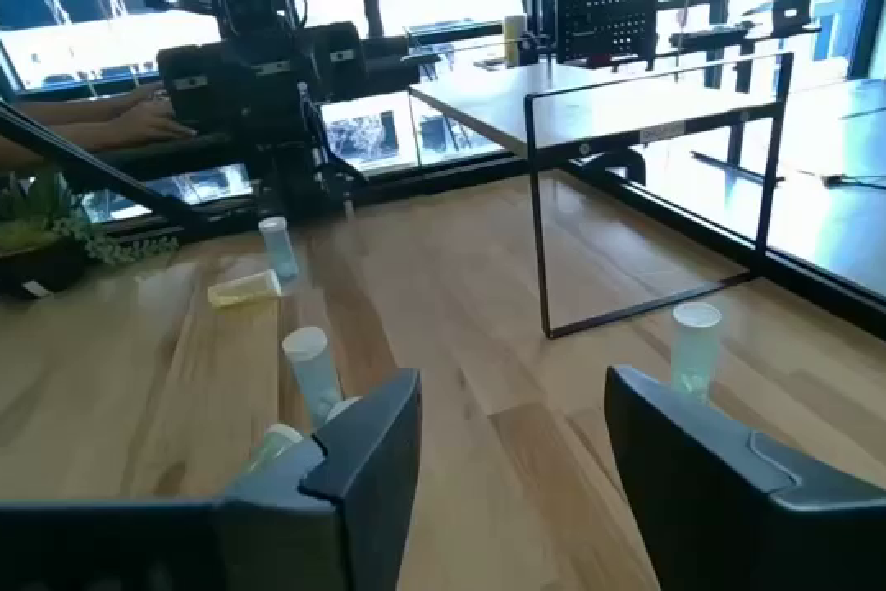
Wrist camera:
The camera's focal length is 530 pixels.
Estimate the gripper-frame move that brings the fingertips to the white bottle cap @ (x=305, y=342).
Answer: left: 115 millimetres, then down: 88 millimetres, then forward: 205 millimetres
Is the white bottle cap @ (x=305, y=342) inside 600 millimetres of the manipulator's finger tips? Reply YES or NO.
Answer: YES
